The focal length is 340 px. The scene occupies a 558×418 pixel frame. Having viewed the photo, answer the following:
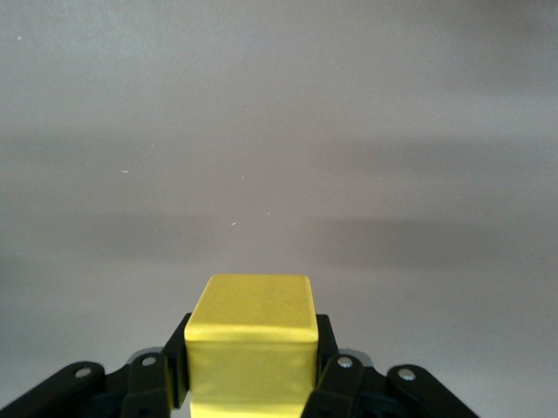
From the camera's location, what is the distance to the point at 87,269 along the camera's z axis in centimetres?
39.0

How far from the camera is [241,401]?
0.13m

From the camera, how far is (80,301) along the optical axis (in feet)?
1.34

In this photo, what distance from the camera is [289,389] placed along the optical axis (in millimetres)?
127

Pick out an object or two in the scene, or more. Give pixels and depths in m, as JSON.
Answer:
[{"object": "block", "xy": [252, 322], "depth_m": 0.127}]

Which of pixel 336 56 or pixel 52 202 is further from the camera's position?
pixel 52 202

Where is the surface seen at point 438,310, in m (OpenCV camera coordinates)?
(0.184, 0.117, 0.391)

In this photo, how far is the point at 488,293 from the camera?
380mm

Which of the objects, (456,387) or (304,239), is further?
(456,387)

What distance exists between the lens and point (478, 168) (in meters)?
0.33

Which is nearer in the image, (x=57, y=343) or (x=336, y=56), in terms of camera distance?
(x=336, y=56)

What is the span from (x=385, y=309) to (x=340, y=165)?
0.18 meters

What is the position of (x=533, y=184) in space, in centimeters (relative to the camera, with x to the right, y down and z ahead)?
(25.1, -2.6, 33.3)

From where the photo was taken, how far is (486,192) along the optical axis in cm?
33.8

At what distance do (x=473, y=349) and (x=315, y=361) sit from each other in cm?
37.9

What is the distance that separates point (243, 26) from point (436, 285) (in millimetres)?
333

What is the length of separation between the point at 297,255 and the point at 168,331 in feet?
0.63

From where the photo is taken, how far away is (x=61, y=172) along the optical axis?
34.8 cm
